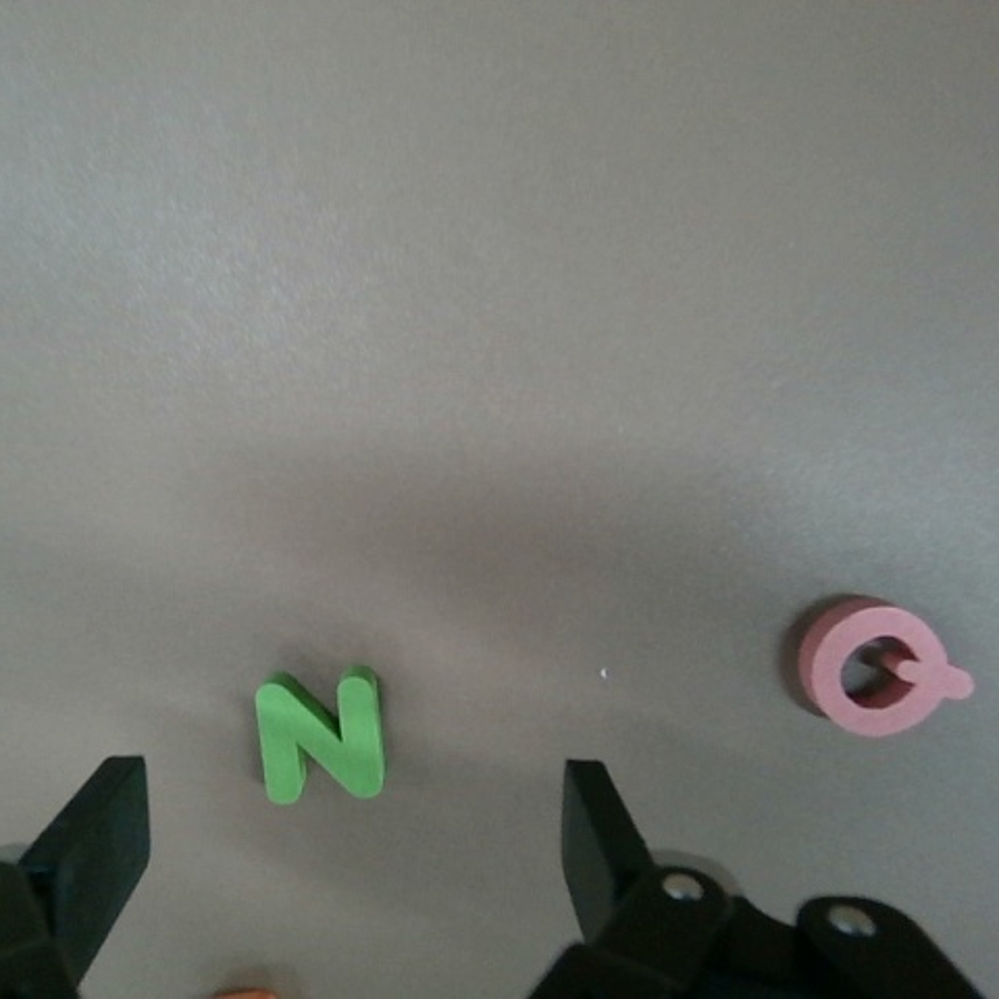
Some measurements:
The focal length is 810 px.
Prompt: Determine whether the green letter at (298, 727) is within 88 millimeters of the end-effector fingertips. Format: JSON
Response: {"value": true}

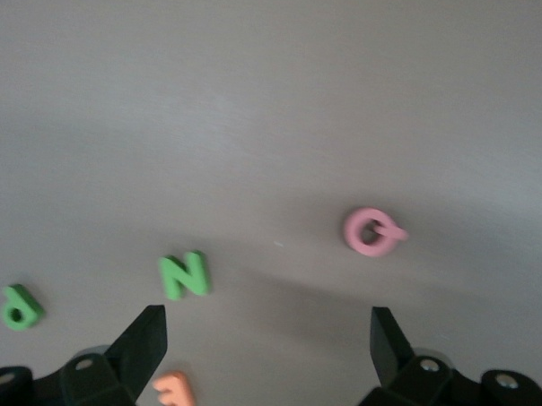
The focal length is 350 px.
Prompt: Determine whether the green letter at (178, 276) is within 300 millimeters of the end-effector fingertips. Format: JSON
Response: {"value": true}

